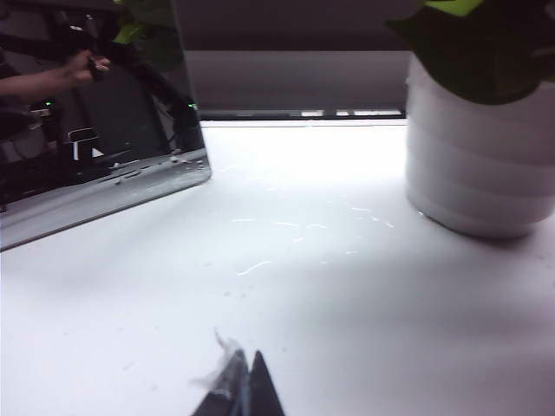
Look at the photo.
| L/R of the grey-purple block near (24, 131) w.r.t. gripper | can't see any grey-purple block |
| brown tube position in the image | no brown tube in view |
